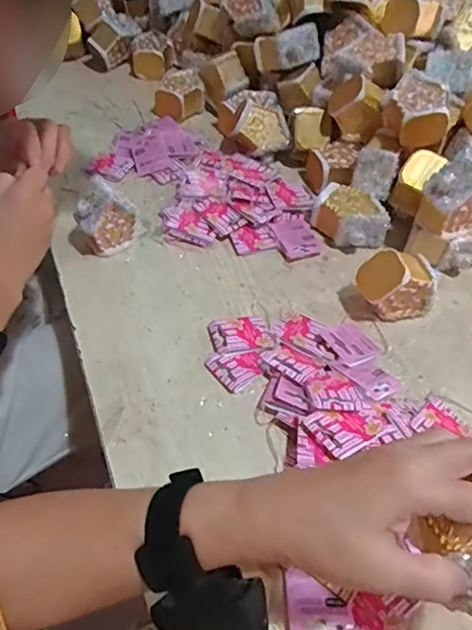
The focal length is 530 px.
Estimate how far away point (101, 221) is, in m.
0.586
